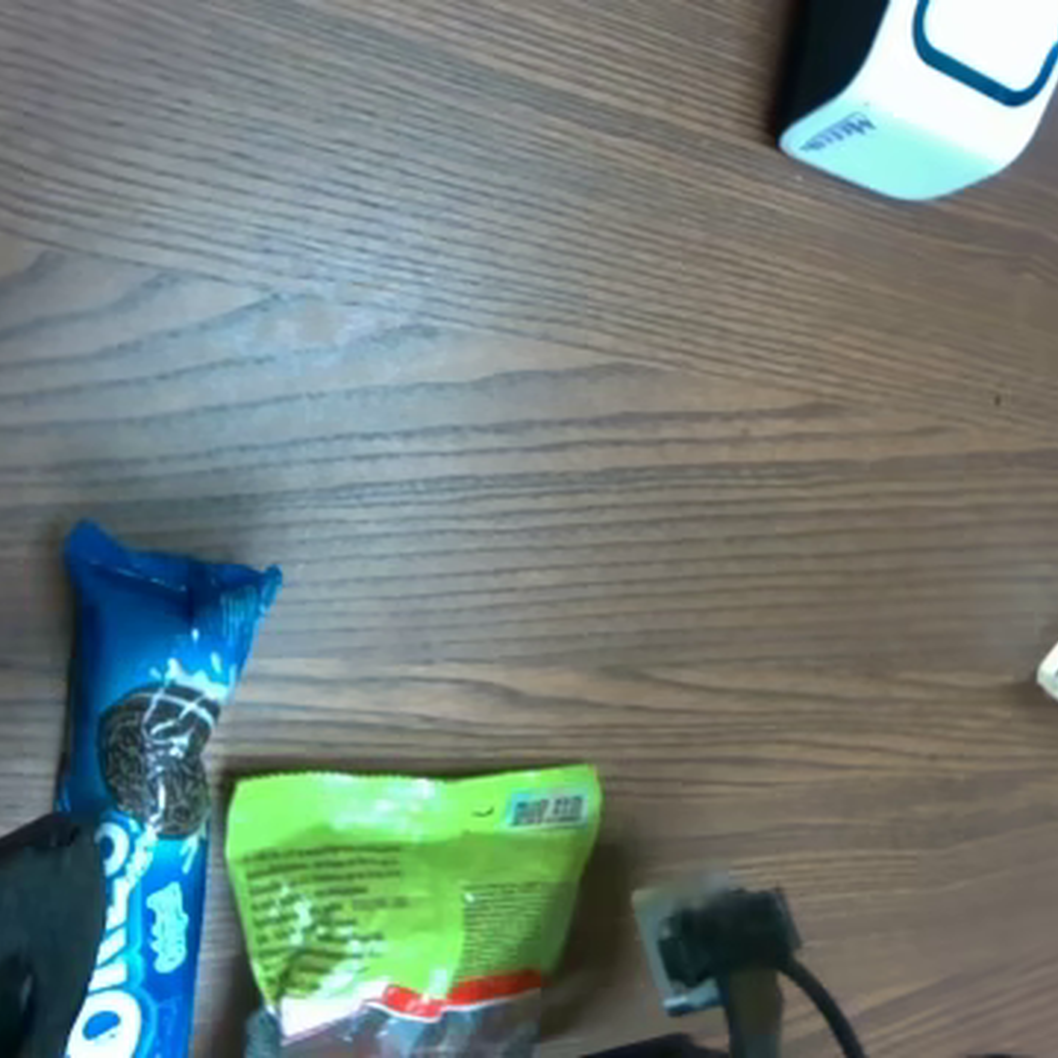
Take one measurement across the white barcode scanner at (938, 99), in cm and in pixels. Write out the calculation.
Physical size ≈ 10.1 cm
Endpoints: (780, 99), (1047, 99)
Size in pixels = 1047 − 780 = 267 px
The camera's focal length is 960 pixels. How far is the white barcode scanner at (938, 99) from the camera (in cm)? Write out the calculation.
Distance from the camera = focal length × physical size / size in pixels = 960 × 10.1 / 267 = 36.3 cm
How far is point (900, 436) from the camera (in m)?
0.441
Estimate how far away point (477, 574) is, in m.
0.349
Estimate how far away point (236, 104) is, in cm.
29.3
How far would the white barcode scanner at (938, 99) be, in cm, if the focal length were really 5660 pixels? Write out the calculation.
Distance from the camera = focal length × physical size / size in pixels = 5660 × 10.1 / 267 = 214.1 cm
